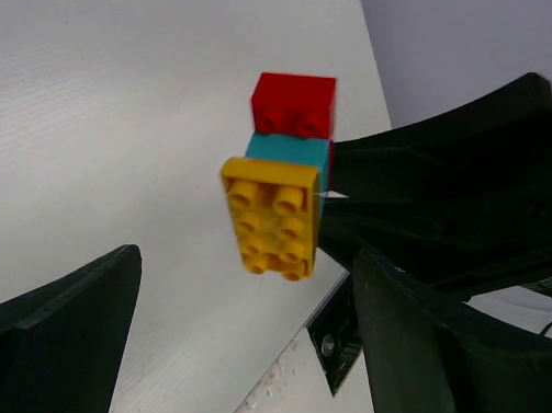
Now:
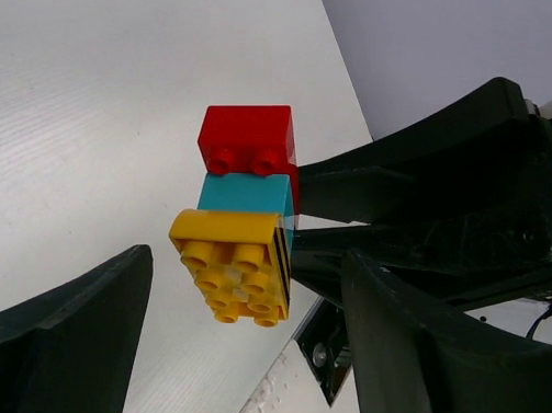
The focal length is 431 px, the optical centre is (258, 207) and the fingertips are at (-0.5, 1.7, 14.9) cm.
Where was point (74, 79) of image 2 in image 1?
[120, 53]
